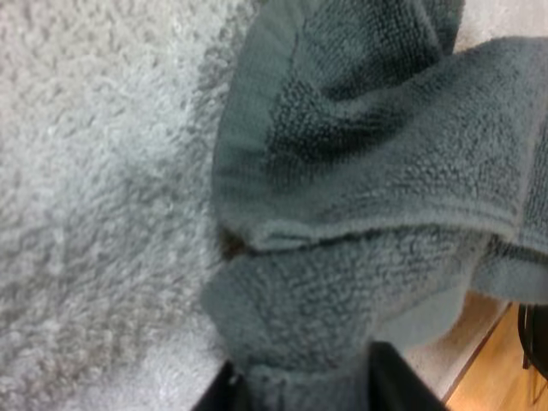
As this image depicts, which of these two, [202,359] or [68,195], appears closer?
[68,195]

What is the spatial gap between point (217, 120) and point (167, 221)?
31mm

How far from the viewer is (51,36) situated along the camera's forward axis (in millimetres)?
101

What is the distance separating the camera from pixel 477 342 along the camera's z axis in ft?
1.211

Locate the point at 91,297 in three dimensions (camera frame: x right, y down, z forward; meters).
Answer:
(-0.044, 0.019, 0.118)

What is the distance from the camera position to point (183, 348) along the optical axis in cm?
14.4

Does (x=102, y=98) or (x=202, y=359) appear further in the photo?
(x=202, y=359)

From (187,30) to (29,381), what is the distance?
86mm

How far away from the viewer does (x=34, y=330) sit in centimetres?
10.9

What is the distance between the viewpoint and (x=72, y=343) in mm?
117

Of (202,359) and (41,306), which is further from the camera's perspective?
(202,359)

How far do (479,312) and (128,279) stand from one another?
294mm

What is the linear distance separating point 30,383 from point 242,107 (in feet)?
0.241

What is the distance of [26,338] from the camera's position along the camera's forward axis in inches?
4.27

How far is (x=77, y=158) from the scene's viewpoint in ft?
0.359

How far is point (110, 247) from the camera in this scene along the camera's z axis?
0.119 meters

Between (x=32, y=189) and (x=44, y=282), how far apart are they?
20 mm

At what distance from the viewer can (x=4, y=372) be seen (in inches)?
4.20

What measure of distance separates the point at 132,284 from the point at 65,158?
3.5 centimetres

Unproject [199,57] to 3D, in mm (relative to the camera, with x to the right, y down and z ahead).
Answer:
(-21, -39, 128)

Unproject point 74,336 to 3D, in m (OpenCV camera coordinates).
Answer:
(-0.047, 0.027, 0.117)
